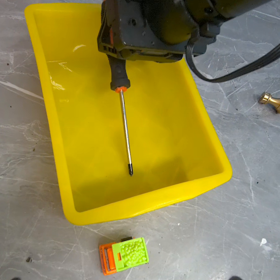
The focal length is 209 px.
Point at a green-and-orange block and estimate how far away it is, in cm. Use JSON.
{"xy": [125, 255], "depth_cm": 22.0}
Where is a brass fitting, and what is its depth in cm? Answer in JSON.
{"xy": [276, 101], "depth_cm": 36.8}
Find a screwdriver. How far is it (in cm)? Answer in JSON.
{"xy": [125, 126], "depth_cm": 26.9}
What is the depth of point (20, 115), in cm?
27.3
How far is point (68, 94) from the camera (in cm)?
29.4
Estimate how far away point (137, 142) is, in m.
0.295
